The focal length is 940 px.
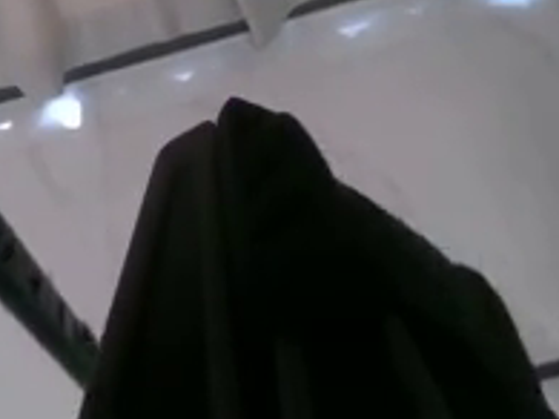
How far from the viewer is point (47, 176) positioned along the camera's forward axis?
1.52 metres

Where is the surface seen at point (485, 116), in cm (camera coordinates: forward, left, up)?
(143.1, -30.1, 14.0)

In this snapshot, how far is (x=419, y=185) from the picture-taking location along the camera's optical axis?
4.560 ft

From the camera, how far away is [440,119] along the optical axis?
4.730 ft

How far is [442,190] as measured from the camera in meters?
1.38

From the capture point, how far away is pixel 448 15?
5.040 ft

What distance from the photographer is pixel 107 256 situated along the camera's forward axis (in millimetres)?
1408

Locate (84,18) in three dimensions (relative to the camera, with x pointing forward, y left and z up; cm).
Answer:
(153.5, 32.9, 32.3)

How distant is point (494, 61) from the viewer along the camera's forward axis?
4.841 ft

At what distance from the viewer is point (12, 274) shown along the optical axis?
0.65m

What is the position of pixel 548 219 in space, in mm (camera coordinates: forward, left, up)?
(1329, -360, -12)

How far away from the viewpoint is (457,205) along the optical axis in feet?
4.47
